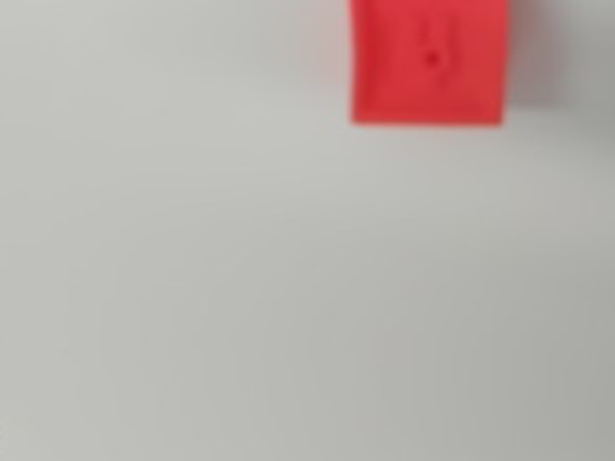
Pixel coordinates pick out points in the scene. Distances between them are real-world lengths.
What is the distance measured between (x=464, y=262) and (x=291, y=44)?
0.11m

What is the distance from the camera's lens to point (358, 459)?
1.536 feet

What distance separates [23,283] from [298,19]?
16.1 cm

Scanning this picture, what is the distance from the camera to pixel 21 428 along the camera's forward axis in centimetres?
48.2

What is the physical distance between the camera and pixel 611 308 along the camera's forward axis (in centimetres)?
43.1

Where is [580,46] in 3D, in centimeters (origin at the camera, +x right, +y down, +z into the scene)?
(10.5, -7.1, 39.5)

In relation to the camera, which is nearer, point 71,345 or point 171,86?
point 171,86

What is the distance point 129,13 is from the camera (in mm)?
412

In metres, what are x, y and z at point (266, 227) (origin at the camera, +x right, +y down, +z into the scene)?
(-0.016, -0.001, 0.436)

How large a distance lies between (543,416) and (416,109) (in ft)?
0.55

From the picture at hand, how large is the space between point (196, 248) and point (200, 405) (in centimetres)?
7.3

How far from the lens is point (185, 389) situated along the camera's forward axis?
1.529ft

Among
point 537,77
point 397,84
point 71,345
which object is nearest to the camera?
point 397,84

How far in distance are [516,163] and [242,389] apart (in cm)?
15.4

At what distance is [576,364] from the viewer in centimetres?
44.1

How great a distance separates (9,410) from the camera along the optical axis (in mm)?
479

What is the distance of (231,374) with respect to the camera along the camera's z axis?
1.513ft

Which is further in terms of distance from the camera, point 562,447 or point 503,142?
point 562,447

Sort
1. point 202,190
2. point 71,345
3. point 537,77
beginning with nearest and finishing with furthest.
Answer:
point 537,77 < point 202,190 < point 71,345

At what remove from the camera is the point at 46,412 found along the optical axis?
1.566 feet

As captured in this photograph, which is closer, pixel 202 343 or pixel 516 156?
pixel 516 156

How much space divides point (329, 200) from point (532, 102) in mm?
91

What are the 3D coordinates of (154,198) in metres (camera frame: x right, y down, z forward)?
(-0.061, -0.013, 0.437)
